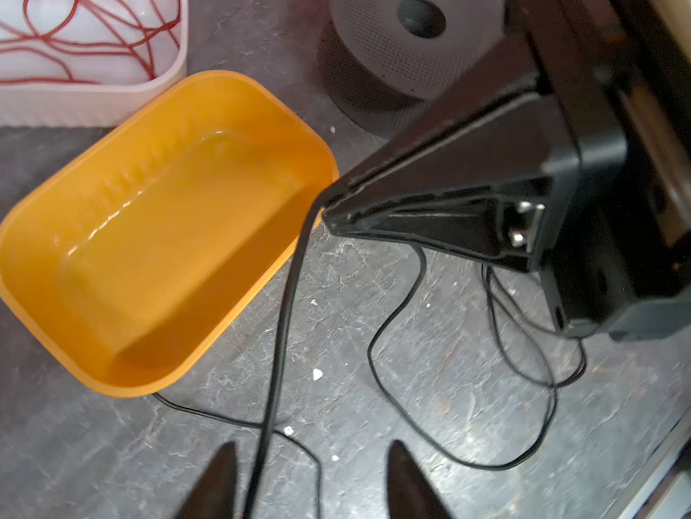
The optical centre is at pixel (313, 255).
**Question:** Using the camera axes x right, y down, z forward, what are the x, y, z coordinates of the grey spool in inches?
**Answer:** (4.4, -9.2, 15.4)

